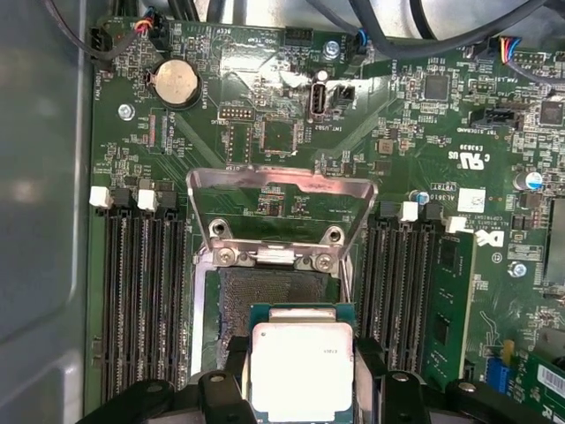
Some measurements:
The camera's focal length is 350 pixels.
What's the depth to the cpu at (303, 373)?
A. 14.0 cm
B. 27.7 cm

A

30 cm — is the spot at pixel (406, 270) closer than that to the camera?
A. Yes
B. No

A

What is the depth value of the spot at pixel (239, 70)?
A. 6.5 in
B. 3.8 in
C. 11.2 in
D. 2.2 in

A

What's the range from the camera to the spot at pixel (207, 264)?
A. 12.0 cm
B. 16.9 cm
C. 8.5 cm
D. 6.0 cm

B

